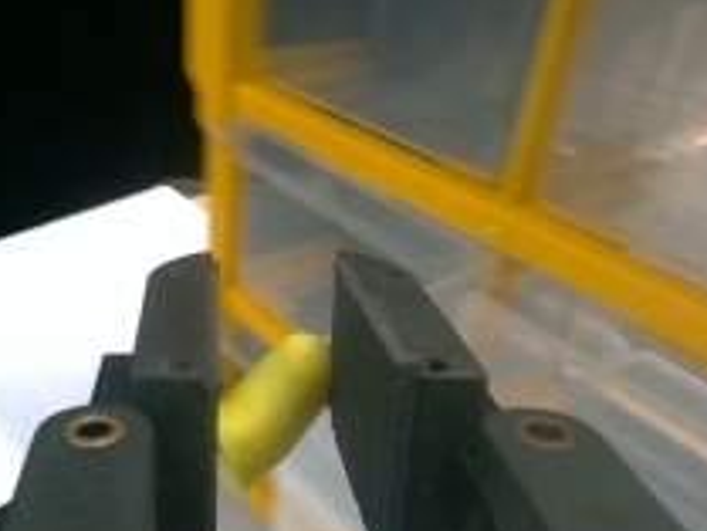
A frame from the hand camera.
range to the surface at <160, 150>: 101 cm
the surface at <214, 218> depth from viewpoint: 31 cm
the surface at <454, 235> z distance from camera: 22 cm
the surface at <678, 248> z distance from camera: 19 cm
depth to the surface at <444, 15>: 22 cm
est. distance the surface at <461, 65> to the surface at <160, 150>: 85 cm
